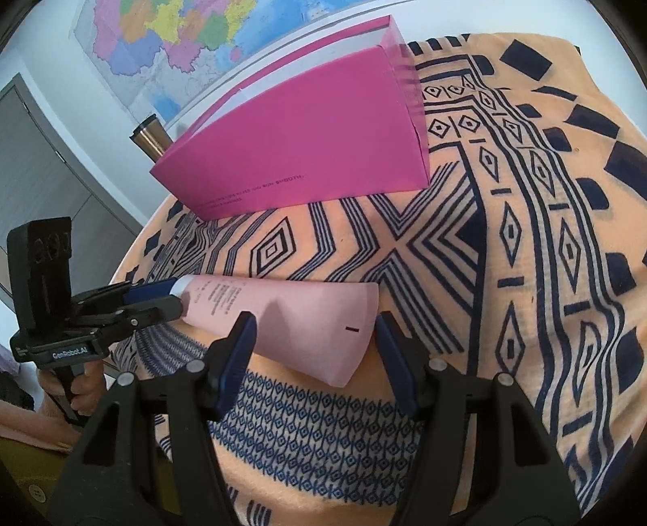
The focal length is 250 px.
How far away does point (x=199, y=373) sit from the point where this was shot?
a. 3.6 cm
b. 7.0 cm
b
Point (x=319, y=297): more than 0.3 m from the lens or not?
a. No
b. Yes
a
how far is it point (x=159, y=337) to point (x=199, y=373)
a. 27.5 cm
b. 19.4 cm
b
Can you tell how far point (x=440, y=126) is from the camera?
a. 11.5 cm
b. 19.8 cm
b
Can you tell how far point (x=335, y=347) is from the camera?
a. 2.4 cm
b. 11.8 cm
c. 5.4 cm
b
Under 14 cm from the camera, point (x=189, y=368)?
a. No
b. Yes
b
